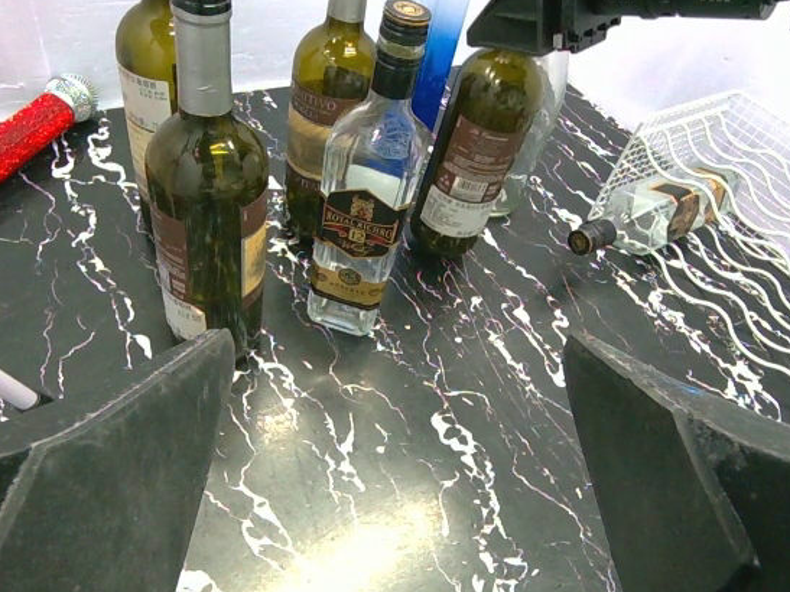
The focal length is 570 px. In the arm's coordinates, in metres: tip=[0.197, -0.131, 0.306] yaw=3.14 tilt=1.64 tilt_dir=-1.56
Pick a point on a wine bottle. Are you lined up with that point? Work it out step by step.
Wine bottle: at (334, 58)
Spot straight below the gripper: below the picture
Gap right in the picture: about -0.036 m
Gap up in the picture: about 0.336 m
Picture right, in the arm's axes = (cos(yaw), sin(yaw)) = (cos(3.14), sin(3.14)) = (-1.000, 0.002)
Picture up, in the arm's axes = (-sin(yaw), cos(yaw)) = (-0.002, -1.000)
Move = gap right * picture right + gap up * picture up = -0.036 * (-1.000, 0.002) + 0.336 * (-0.002, -1.000) = (0.035, -0.336) m
Goal = tip + move = (0.197, -0.131) + (0.035, -0.336) = (0.232, -0.467) m
Distance to move = sqrt(0.035^2 + (-0.336)^2) = 0.338 m
Lined up (within 0.02 m)? 0.338 >= 0.02, so no
